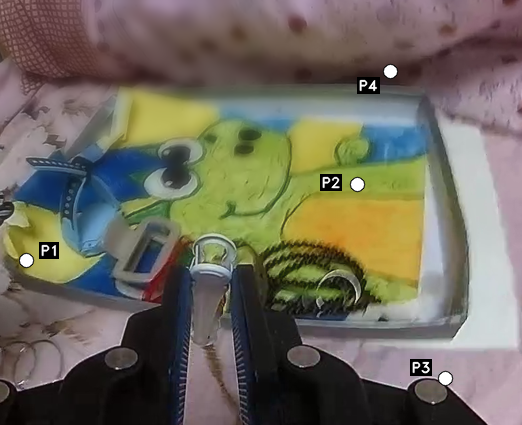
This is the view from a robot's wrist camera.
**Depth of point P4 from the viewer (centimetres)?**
About 42.3 cm.

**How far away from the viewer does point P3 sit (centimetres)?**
About 23.7 cm.

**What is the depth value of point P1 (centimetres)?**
About 31.4 cm.

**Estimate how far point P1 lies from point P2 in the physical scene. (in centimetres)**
About 29.3 cm.

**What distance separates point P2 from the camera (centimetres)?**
About 36.0 cm.

